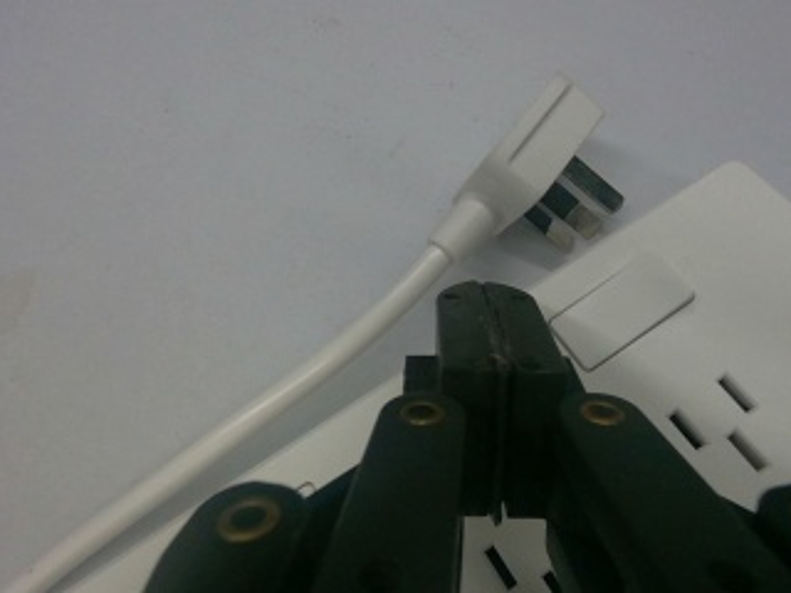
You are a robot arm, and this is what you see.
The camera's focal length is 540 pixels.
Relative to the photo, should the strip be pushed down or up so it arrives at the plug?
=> up
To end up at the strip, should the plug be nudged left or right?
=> right
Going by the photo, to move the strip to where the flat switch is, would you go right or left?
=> left
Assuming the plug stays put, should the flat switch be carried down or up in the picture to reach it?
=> up
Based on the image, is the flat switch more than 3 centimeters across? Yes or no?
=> No
